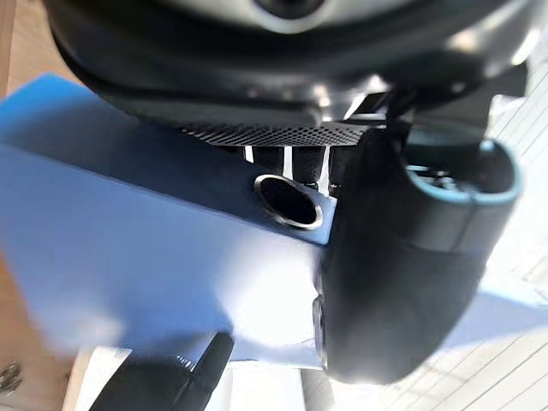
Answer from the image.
sensor-to-point at (456,108) distance - 4.6 centimeters
sensor-to-point at (180,151) distance - 8.0 centimeters
sensor-to-point at (243,56) distance - 4.3 centimeters
